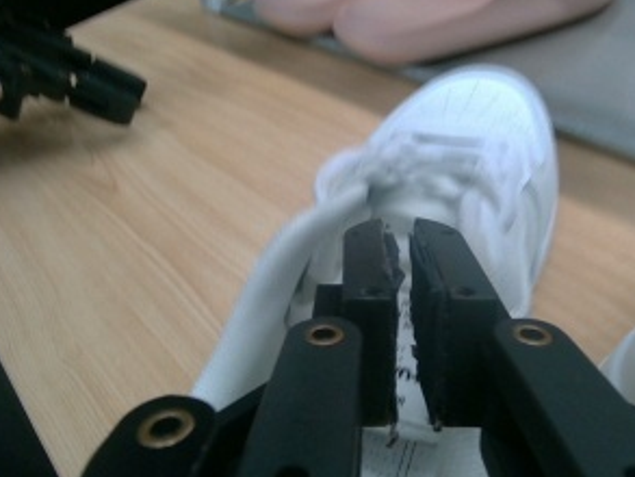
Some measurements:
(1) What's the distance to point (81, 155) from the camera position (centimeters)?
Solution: about 36 cm
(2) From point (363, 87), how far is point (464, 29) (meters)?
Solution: about 0.08 m
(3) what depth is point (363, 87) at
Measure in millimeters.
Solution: about 345 mm
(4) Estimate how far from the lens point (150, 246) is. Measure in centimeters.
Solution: about 28 cm
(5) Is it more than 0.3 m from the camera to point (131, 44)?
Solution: yes
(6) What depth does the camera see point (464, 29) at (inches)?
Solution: about 13 in
